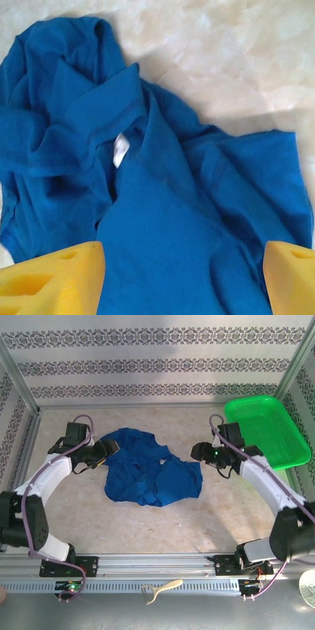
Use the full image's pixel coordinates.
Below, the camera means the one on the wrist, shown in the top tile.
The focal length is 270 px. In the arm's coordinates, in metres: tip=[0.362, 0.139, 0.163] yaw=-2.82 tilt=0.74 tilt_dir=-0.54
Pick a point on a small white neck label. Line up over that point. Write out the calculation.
Small white neck label: pixel (121, 150)
Where the gripper would land: (266, 213)
Gap right in the picture: about -0.136 m
Gap up in the picture: about 0.053 m
Picture right, in the arm's axes = (cos(yaw), sin(yaw)) = (cos(-2.82), sin(-2.82)) = (-0.949, -0.316)
Picture up, in the arm's axes = (-sin(yaw), cos(yaw)) = (0.316, -0.949)
Move = gap right * picture right + gap up * picture up = -0.136 * (-0.949, -0.316) + 0.053 * (0.316, -0.949) = (0.146, -0.007) m
Target = tip + move = (0.362, 0.139) + (0.146, -0.007) = (0.508, 0.132) m
Distance to move = sqrt(0.146^2 + (-0.007)^2) = 0.146 m
Lined up to begin with (within 0.02 m)? 0.146 >= 0.02, so no
